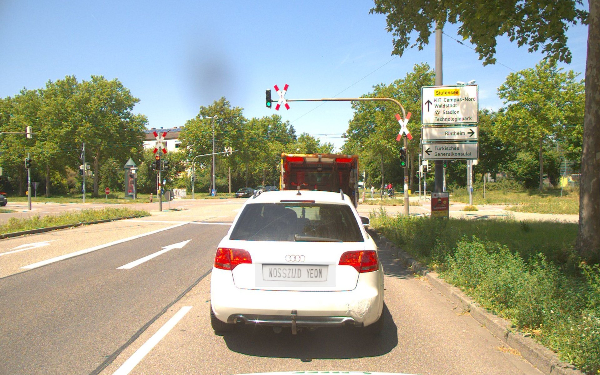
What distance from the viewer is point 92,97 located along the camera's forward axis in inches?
2694

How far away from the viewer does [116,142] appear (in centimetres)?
6801

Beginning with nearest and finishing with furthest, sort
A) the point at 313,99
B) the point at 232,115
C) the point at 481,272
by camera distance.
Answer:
the point at 481,272
the point at 313,99
the point at 232,115

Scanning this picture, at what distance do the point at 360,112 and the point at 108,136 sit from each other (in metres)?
34.4

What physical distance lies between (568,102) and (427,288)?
5336cm

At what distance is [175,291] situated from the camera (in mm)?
7207

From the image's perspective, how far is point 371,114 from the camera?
2706 inches

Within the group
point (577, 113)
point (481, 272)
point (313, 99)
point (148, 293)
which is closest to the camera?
point (481, 272)

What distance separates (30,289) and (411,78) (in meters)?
57.5

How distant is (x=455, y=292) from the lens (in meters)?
6.96

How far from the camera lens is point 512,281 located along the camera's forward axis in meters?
5.71

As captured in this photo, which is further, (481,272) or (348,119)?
(348,119)

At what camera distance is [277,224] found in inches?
246

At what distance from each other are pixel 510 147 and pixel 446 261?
57.3 m

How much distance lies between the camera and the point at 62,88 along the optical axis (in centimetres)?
6785

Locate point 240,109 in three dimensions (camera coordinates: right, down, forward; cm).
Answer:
(-986, -1087, 7720)

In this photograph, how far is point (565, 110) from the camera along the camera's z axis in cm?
4948

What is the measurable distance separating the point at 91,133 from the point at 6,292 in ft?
207

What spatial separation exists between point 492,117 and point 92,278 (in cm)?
6185

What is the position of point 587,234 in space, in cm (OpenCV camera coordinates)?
(448, 76, 800)

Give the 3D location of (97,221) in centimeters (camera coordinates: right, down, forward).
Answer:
(-822, 138, 2002)

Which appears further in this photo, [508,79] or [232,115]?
[232,115]
